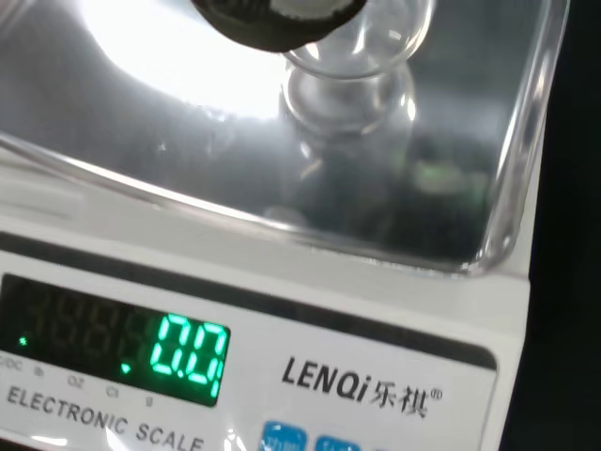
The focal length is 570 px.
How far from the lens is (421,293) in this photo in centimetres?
16.4

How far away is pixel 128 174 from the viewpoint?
167 mm

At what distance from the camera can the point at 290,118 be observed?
0.574ft

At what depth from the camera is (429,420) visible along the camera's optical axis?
6.37 inches

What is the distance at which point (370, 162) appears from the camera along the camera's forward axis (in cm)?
16.7

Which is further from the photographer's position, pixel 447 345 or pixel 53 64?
pixel 53 64

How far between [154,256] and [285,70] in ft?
0.23

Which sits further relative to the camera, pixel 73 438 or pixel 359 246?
pixel 73 438

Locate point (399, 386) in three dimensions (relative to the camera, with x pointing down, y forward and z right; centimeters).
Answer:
(4.5, 16.3, 2.7)

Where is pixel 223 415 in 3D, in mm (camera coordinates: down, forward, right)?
(57, 173, -24)

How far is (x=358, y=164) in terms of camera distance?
167 mm

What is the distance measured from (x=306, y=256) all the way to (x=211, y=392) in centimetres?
5.0

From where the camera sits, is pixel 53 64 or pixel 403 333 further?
pixel 53 64

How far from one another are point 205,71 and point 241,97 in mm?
16

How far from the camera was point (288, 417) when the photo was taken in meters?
0.17

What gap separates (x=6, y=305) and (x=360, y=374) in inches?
4.51

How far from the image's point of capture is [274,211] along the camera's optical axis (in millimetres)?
160

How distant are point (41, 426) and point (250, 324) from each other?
0.07 m

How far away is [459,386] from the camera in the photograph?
0.16m

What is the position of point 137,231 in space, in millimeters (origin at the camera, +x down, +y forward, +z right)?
(2, 177, -51)
